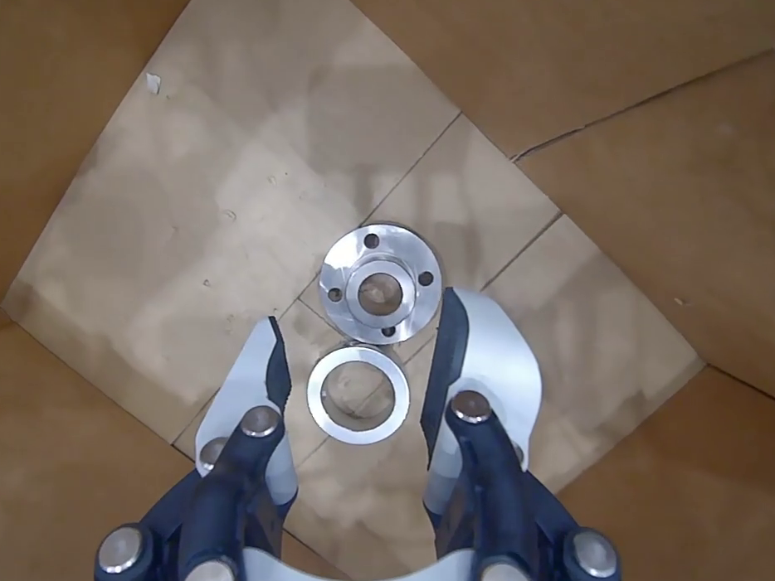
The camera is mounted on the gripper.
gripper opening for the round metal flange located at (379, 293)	0.059 m.
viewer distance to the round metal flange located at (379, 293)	0.199 m.
